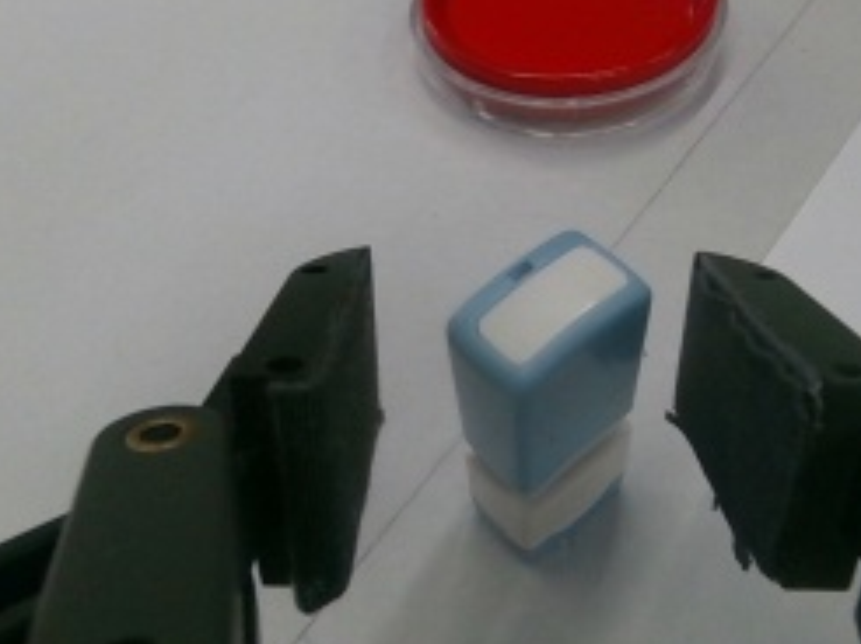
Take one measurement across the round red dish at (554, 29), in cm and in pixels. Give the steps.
True size: about 6.9 cm
Edge pixels: (425, 31), (712, 31)
Apparent size = 712 - 425 = 287 px
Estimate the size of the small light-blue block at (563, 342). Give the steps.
True size: about 3.1 cm
Edge pixels: (466, 428), (638, 278)
Apparent size = sqrt((638 - 466)^2 + (428 - 278)^2) = 228 px
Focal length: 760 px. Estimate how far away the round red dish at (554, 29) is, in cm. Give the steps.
Depth = focal length * true size / apparent size = 760 * 6.9 / 287 = 18.3 cm
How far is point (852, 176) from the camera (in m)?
0.172
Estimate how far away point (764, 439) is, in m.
0.087
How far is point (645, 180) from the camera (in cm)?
17.6
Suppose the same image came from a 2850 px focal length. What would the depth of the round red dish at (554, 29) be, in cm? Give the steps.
Depth = focal length * true size / apparent size = 2850 * 6.9 / 287 = 68.5 cm
